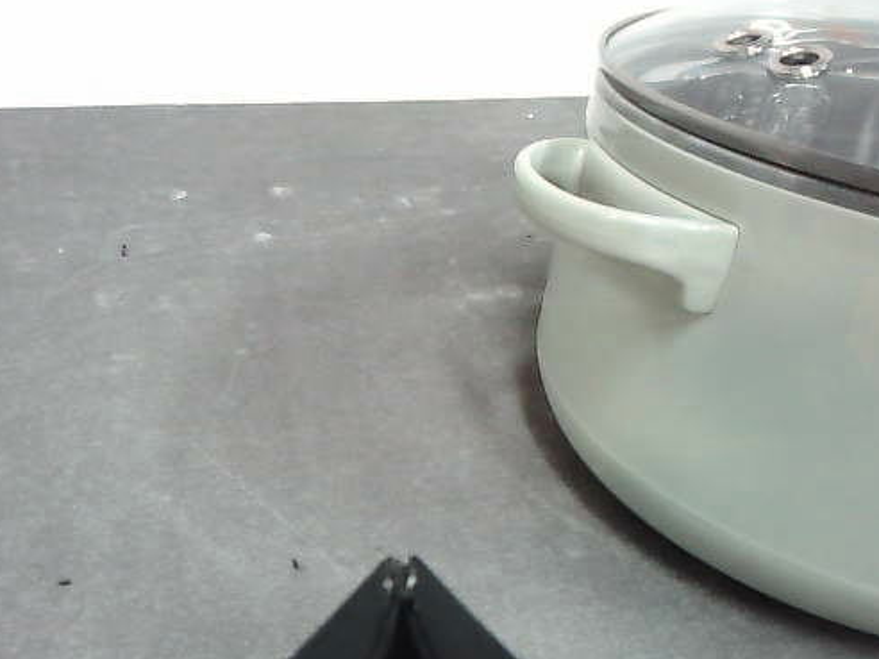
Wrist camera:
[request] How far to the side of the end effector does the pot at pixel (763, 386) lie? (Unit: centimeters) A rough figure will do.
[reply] right: 9 centimeters
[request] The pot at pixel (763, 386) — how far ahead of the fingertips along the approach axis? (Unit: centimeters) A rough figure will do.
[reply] 9 centimeters
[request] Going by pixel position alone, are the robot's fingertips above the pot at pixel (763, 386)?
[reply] no
